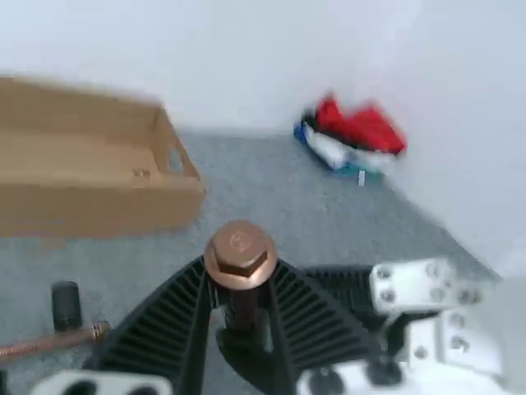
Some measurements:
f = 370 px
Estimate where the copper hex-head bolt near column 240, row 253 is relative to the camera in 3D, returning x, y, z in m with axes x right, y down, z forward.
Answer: (-0.004, 0.018, 0.113)
